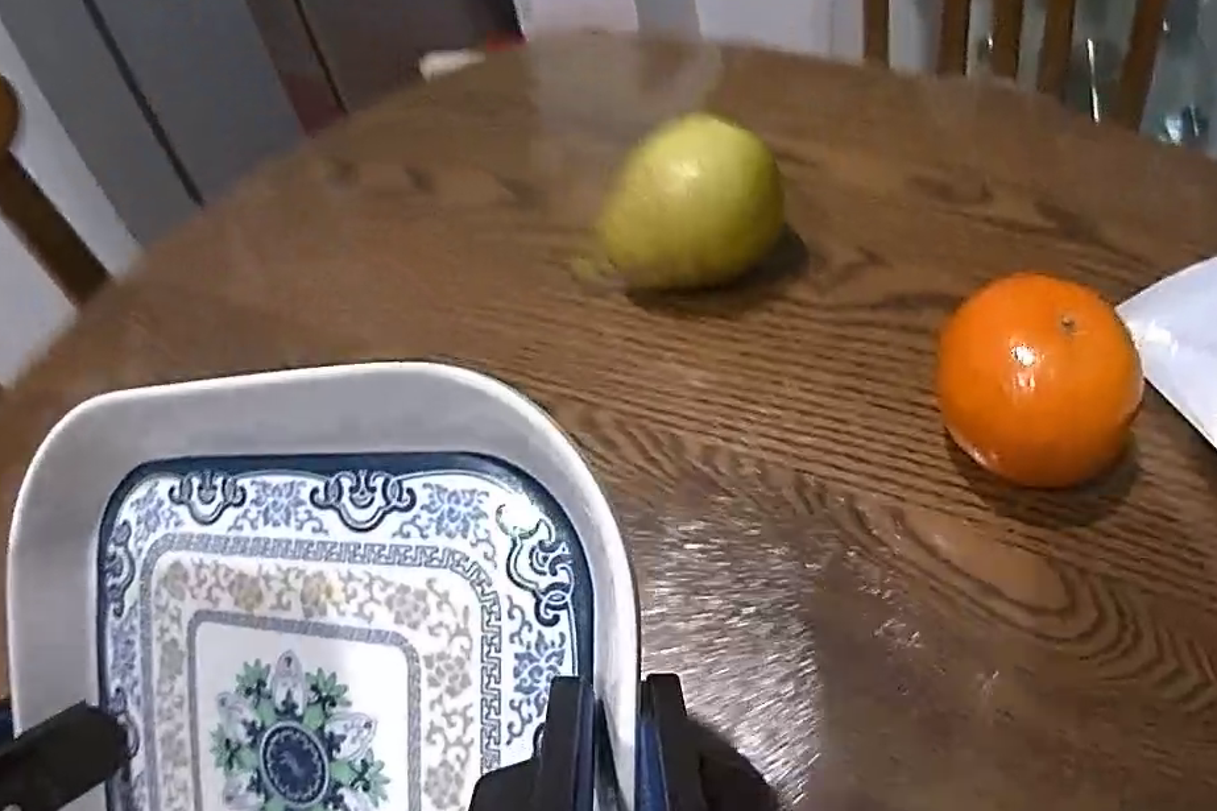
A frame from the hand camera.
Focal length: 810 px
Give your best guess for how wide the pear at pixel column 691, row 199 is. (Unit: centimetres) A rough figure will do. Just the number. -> 6
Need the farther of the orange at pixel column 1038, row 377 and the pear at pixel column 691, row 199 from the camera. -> pear
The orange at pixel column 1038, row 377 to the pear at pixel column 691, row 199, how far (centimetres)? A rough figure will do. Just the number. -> 12
